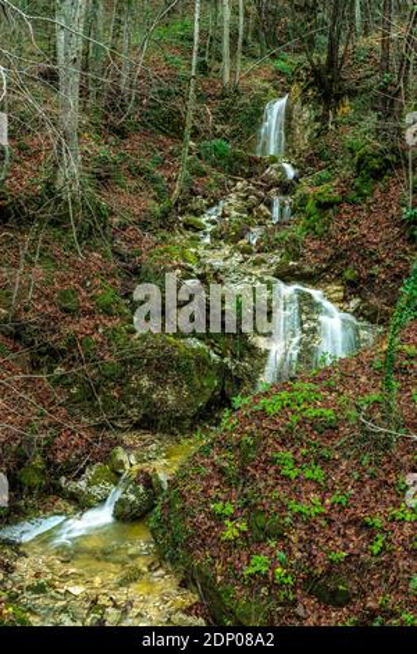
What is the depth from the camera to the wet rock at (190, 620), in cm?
531.2
